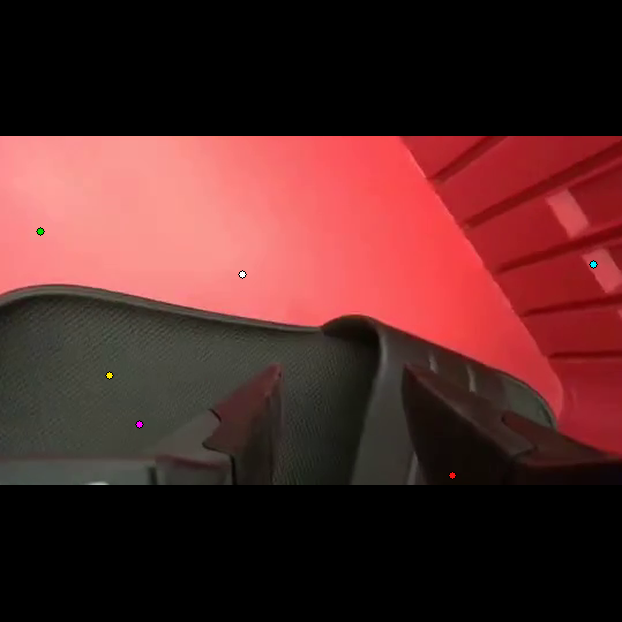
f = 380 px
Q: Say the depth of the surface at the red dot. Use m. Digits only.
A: 0.078
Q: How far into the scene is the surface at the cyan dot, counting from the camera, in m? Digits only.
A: 0.182
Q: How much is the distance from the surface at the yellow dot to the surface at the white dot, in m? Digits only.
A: 0.072
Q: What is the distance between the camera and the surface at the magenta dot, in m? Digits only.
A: 0.144
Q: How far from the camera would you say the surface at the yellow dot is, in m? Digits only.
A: 0.143
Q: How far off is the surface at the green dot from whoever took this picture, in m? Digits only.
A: 0.159
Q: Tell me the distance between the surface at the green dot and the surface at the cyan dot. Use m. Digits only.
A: 0.253
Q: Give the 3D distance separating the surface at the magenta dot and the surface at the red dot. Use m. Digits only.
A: 0.117
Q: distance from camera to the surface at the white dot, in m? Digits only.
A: 0.181
